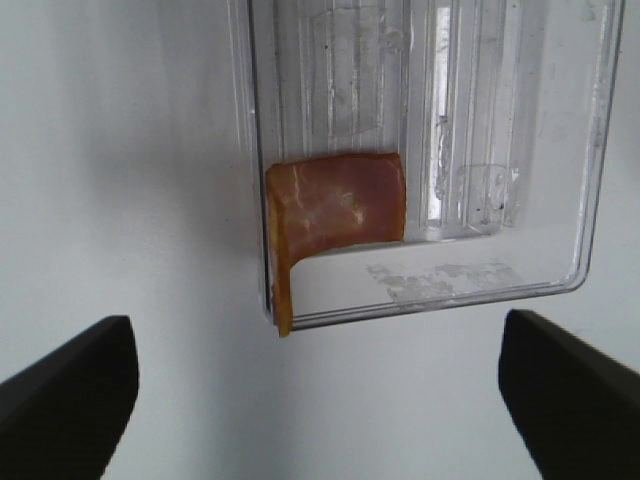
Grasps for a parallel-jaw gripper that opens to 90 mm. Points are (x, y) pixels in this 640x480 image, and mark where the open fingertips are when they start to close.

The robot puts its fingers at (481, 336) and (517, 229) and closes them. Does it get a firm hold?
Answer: No

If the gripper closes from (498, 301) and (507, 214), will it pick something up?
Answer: No

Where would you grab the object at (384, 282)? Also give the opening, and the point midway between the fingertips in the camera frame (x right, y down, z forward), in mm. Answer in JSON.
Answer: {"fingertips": [[318, 270], [502, 285]], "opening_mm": 90, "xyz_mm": [43, 27, 219]}

